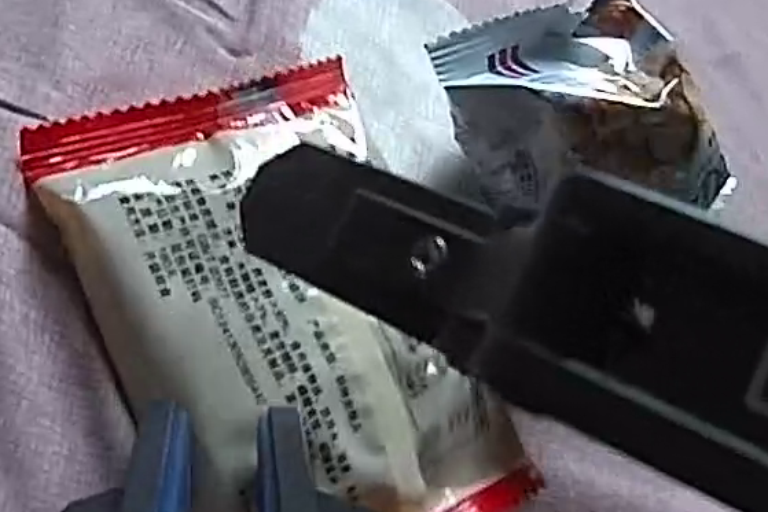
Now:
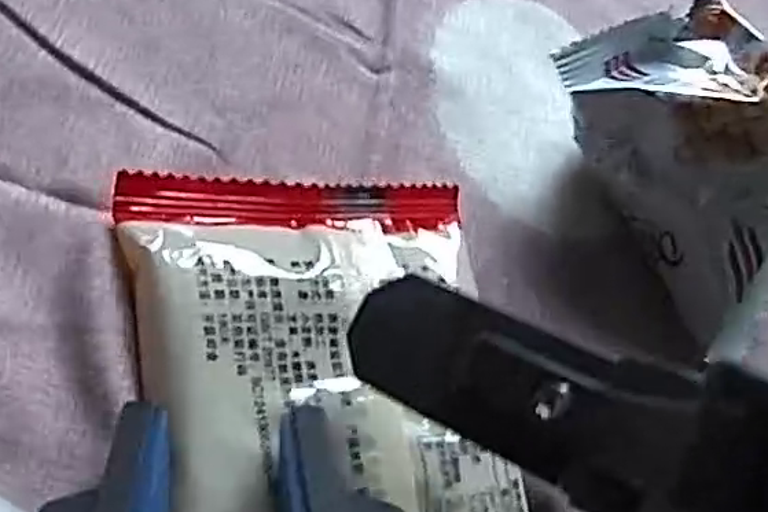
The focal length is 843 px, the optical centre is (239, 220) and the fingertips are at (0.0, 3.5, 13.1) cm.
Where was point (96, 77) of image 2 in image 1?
out of view
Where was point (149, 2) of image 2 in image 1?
out of view
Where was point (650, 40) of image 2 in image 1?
[546, 35]
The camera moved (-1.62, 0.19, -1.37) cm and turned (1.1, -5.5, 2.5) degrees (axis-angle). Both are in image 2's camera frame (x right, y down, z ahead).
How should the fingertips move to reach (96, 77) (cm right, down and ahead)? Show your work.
In image 1: out of view, so can't triangulate
Depth: about 15.8 cm
Right of the camera = (x - centre x) * depth / focal length = (96 - 239) * 15.8 / 843 = -2.7 cm
Down from the camera = (y - centre y) * depth / focal length = (77 - 220) * 15.8 / 843 = -2.7 cm
Offset = (right, down, depth) - fingertips = (-2.7, -2.7, 15.8) - (0.0, 3.5, 13.1) = (-2.7, -6.2, 2.7) cm
Between the fingers? no
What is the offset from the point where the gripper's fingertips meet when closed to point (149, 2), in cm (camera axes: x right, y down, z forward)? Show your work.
In image 1: out of view, so can't triangulate
Depth: about 17.1 cm
Right of the camera: about -1.9 cm
Down from the camera: about -4.6 cm
Offset = (right, down, depth) - fingertips = (-1.9, -4.6, 17.1) - (0.0, 3.5, 13.1) = (-1.9, -8.1, 4.0) cm
Between the fingers? no
